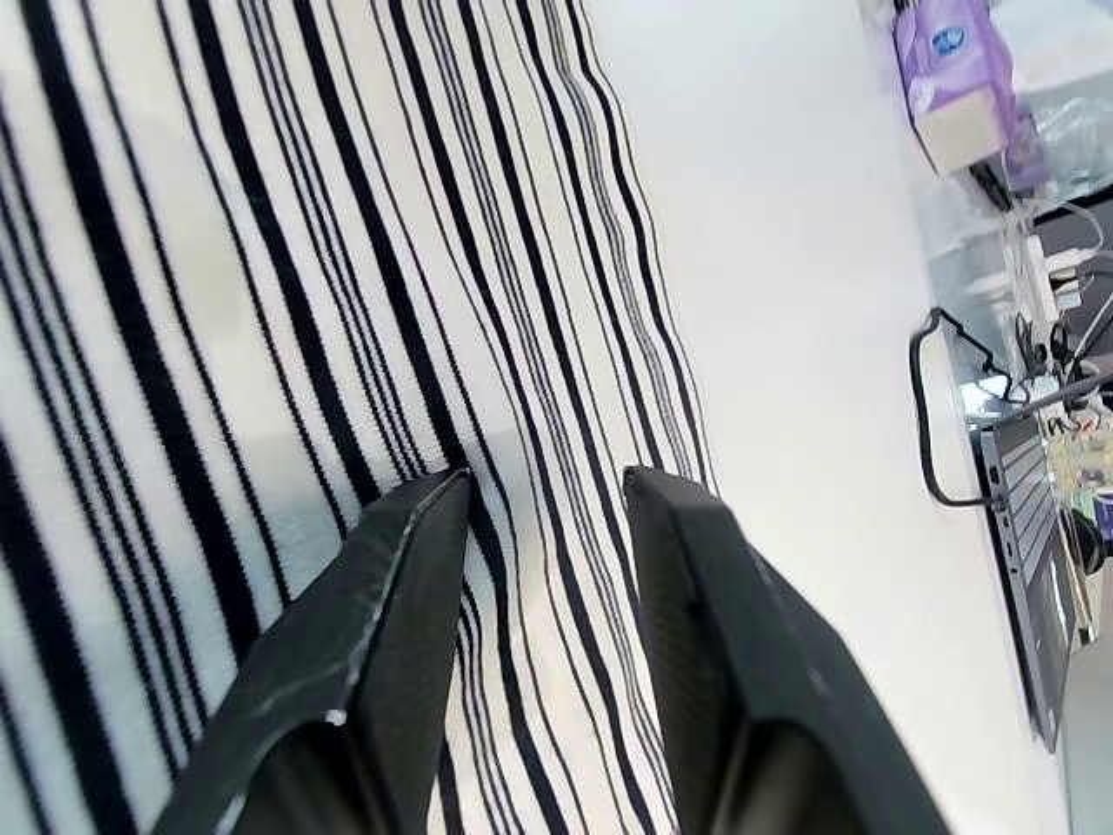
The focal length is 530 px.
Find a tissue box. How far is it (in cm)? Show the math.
Pixel: (957, 65)
Opposite edges: (905, 92), (1010, 71)
Size in pixels = √((1010 − 905)² + (92 − 71)²) = 107 px
Physical size ≈ 8.5 cm
Depth = focal length × physical size ÷ size in pixels = 530 × 8.5 ÷ 107 = 42.1 cm
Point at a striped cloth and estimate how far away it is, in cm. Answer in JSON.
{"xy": [331, 244], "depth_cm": 9.5}
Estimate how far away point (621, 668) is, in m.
0.129
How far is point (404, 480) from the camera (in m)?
0.097
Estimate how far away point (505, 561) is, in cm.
11.0
